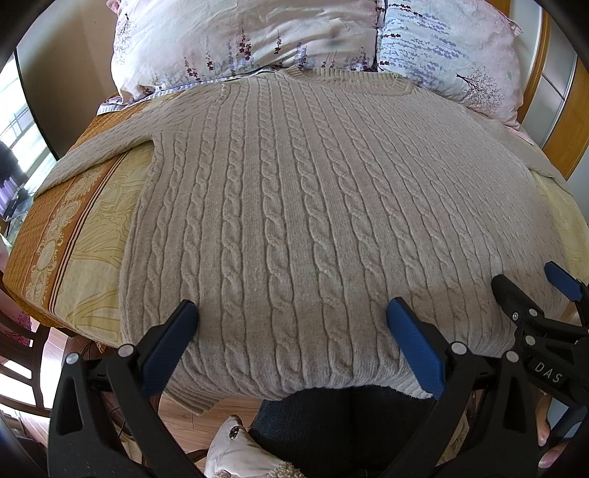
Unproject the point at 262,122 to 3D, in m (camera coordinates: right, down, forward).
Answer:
(-0.032, -0.121, 0.209)

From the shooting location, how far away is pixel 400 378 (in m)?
0.099

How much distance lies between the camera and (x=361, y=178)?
0.161m

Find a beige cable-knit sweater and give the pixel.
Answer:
[295,206]

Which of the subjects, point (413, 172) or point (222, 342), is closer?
point (222, 342)

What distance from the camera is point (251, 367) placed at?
0.100m

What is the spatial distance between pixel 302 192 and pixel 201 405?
0.532 feet

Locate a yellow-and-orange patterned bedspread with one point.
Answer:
(74, 235)

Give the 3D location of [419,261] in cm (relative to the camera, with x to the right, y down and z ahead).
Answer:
(7.8, 1.3, 12.4)

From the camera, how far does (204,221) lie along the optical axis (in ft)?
0.455

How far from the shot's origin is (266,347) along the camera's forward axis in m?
0.102

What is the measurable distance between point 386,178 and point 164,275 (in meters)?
0.171

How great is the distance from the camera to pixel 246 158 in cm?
17.3

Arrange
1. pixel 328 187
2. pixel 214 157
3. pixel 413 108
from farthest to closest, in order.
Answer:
pixel 413 108
pixel 214 157
pixel 328 187

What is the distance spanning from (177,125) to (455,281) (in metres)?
0.299

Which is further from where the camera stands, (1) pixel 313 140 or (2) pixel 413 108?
(2) pixel 413 108

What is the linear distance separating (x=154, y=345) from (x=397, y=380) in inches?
4.82

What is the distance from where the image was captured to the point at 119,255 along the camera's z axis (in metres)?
0.129

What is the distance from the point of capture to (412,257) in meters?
0.125
